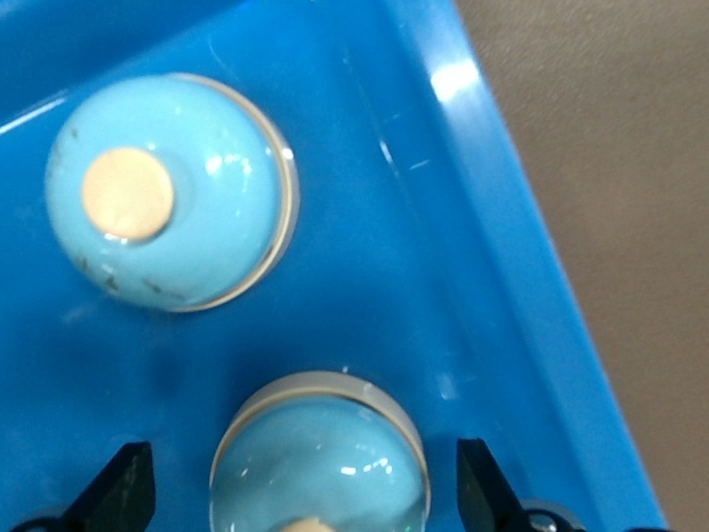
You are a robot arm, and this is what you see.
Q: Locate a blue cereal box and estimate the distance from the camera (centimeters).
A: Not visible
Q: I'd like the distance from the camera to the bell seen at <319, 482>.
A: 12.5 centimetres
